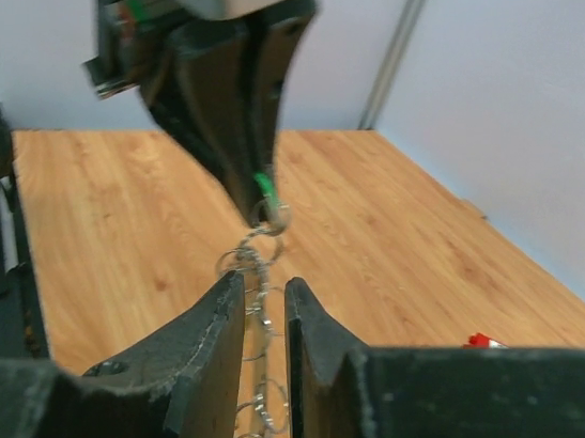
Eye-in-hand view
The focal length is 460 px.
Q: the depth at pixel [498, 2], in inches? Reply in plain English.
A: Pixel [498, 2] sits about 30.7 inches away.
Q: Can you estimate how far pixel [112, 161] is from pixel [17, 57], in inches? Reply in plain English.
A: It's about 8.2 inches.
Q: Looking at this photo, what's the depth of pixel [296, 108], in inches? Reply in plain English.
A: Looks like 37.2 inches.
